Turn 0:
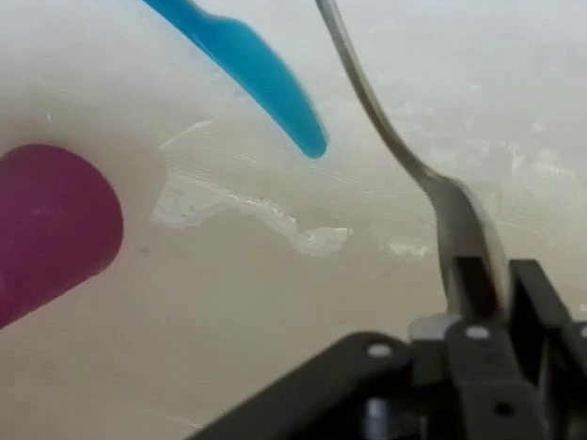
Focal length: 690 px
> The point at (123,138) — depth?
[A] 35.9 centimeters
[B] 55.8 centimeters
A
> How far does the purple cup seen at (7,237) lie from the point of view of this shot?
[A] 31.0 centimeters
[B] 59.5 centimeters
A
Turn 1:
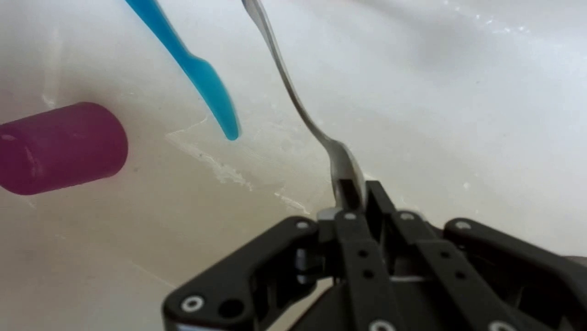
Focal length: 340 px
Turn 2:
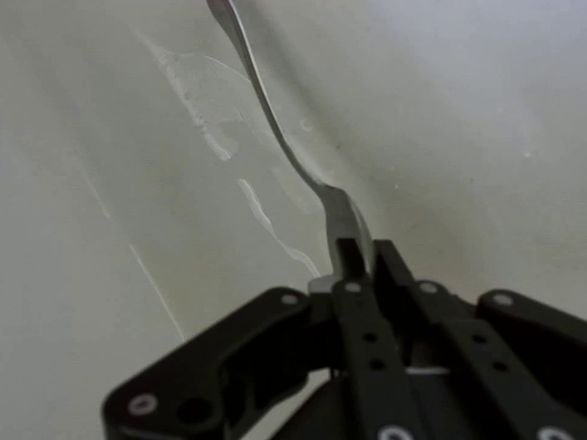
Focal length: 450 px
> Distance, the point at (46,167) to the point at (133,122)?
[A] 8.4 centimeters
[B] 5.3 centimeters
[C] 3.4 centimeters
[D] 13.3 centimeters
B
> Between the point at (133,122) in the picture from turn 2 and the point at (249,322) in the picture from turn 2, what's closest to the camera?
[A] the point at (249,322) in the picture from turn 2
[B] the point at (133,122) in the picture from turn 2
A
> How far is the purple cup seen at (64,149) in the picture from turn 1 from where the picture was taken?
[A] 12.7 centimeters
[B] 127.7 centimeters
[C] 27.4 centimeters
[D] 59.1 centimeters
C
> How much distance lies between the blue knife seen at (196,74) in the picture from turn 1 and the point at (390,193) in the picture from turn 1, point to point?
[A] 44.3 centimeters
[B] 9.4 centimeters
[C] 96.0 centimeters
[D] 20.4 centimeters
D
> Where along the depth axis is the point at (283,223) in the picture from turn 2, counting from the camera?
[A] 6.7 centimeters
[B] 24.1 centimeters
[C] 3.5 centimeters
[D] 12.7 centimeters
B
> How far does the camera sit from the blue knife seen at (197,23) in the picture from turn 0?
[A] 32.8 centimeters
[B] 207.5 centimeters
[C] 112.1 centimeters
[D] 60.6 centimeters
A
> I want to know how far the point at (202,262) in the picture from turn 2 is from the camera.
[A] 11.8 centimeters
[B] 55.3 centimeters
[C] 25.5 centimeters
C
